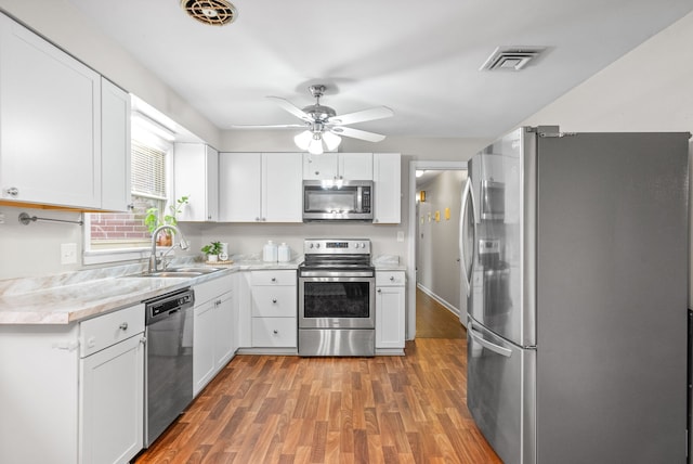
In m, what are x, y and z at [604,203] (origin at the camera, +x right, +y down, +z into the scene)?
(1.24, -0.14, 1.70)

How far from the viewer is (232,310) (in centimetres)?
343

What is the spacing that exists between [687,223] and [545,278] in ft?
2.34

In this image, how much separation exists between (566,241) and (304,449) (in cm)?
181

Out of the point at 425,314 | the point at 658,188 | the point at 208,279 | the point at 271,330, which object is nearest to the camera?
the point at 658,188

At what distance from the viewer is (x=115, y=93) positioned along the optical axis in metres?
2.10

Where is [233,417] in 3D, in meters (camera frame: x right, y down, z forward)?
(-0.76, 1.25, 2.38)

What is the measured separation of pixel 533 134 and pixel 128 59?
245 centimetres

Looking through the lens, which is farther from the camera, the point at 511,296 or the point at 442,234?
the point at 442,234

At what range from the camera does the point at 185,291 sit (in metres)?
2.39

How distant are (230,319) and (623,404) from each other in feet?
9.68

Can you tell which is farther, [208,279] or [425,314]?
[425,314]

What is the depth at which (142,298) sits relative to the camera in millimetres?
1876

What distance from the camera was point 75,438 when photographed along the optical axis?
1486mm

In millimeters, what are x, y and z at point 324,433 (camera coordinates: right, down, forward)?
(-139, 1256, 2205)

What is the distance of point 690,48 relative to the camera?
1.83m

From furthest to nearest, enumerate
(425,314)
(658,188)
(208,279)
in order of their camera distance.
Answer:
(425,314), (208,279), (658,188)

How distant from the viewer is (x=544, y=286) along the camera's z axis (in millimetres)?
1698

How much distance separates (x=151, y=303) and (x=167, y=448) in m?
0.85

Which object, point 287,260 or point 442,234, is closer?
point 287,260

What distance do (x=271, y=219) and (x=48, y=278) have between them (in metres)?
2.13

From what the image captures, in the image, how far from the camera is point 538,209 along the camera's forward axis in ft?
5.57

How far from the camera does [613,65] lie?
236 centimetres
